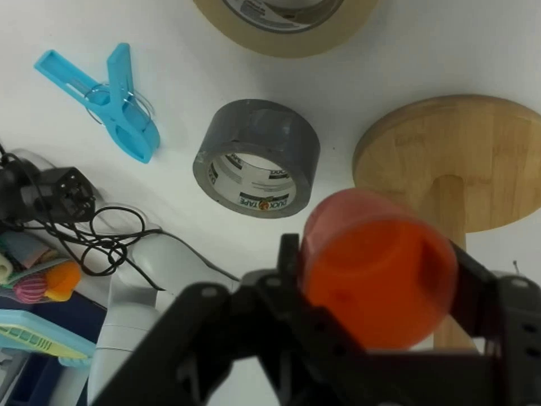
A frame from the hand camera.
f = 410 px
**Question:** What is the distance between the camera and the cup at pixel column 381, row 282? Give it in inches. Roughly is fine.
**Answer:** 7

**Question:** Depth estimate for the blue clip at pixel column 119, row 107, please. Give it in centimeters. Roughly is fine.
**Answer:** 35

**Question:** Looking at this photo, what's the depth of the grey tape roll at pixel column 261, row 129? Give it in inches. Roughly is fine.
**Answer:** 12

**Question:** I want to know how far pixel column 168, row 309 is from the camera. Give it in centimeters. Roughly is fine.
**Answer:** 11

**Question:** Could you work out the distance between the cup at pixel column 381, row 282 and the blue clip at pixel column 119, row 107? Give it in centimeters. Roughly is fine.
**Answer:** 27

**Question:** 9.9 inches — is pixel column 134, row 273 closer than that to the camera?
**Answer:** No

